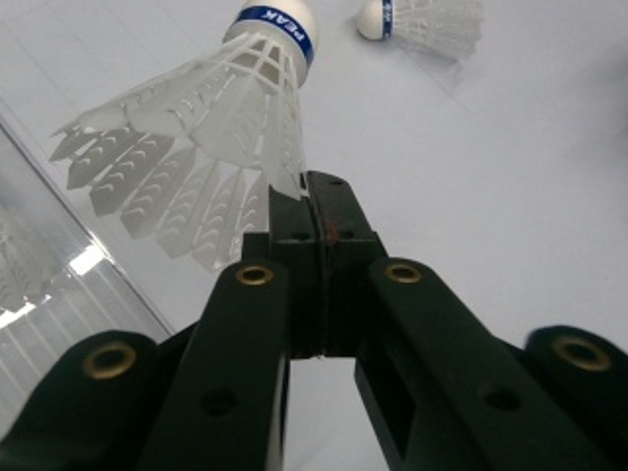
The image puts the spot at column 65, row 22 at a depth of 26.7 cm.
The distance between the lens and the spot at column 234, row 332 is 6.4 cm.
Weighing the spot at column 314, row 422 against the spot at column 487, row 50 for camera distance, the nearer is the spot at column 314, row 422.
